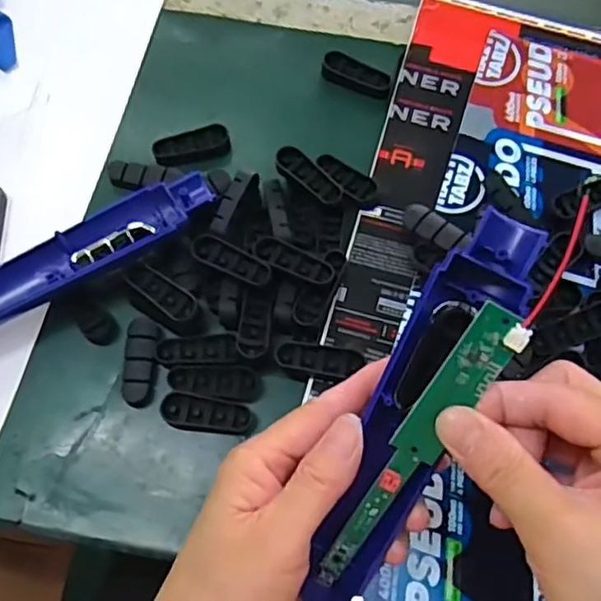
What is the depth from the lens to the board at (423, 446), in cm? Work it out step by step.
Opposite edges: (519, 316), (316, 577)
Real size across the view ≈ 13.0 cm
Size in the image = √((519 - 316)² + (577 - 316)²) = 331 px
Focal length ≈ 630 px
Depth = focal length · real size / size in the image = 630 · 13.0 / 331 = 24.7 cm
